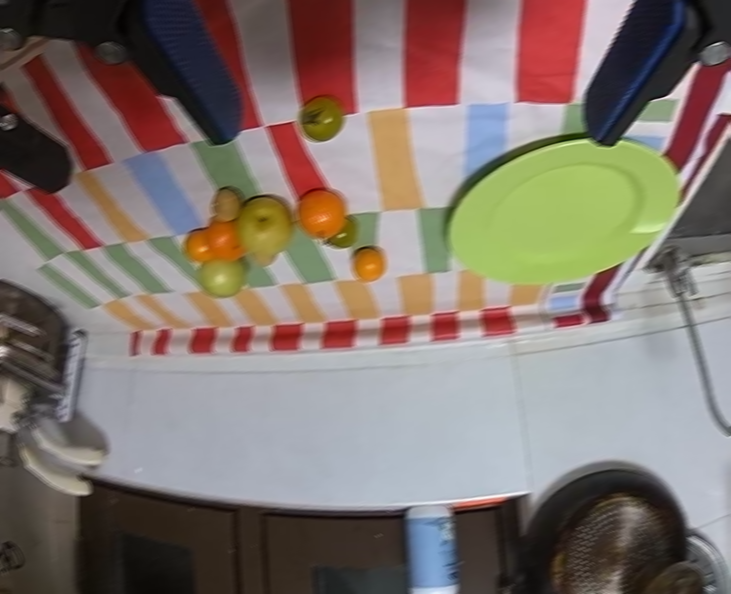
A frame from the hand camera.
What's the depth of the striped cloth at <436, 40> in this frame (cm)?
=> Looks like 21.4 centimeters.
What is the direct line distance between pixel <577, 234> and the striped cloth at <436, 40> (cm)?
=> About 25.6 centimeters.
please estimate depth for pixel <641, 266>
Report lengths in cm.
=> 45.6 centimeters from the camera.
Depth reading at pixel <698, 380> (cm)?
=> Maybe 46.0 centimeters.
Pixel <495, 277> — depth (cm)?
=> Pixel <495, 277> sits about 43.6 centimeters away.
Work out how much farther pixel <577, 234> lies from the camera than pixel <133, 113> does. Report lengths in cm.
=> It's 12.6 centimeters deeper.
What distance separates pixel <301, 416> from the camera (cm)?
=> Roughly 55.4 centimeters.
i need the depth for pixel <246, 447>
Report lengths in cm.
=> Somewhere near 54.6 centimeters.
